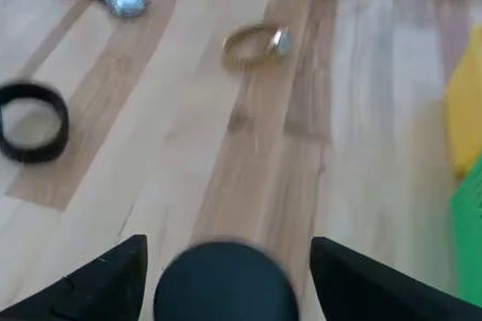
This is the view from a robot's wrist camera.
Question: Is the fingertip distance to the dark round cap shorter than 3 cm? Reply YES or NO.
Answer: YES

